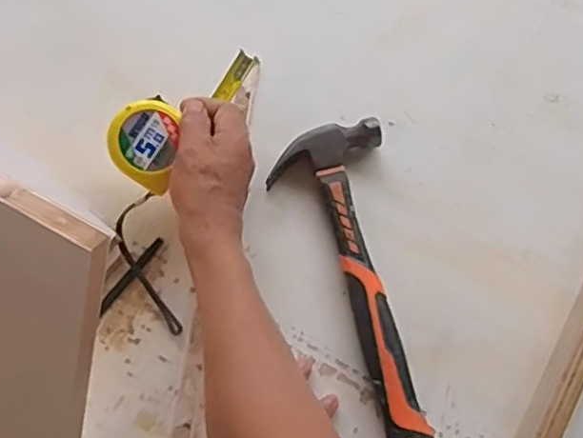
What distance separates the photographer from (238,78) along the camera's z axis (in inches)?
20.90

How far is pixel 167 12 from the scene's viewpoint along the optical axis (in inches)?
23.87

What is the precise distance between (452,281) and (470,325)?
0.04 metres

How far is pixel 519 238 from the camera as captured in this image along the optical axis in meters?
0.54

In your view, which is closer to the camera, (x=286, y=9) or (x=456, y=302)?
(x=456, y=302)

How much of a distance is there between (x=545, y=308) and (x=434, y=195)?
132 mm

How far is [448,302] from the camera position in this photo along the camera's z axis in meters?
0.53

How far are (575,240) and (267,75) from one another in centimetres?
31.0

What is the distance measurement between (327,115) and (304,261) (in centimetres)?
14.1

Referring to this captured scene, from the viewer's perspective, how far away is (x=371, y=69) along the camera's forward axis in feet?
1.97

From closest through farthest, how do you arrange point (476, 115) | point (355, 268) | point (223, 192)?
point (223, 192), point (355, 268), point (476, 115)

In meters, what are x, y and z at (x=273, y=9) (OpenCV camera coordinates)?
(-0.017, -0.203, 0.611)

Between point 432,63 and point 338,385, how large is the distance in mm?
312

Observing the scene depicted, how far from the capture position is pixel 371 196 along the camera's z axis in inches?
22.06

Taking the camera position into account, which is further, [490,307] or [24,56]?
[24,56]

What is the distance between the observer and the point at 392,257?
0.55 meters

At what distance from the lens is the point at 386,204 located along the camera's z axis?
559 millimetres

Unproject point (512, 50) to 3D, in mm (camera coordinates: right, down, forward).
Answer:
(211, -160, 599)

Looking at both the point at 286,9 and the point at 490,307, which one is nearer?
the point at 490,307

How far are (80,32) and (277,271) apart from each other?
297 millimetres

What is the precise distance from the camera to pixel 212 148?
46.9 centimetres

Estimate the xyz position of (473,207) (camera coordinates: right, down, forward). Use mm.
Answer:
(160, -10, 551)

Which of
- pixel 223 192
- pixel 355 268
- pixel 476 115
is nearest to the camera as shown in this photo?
pixel 223 192
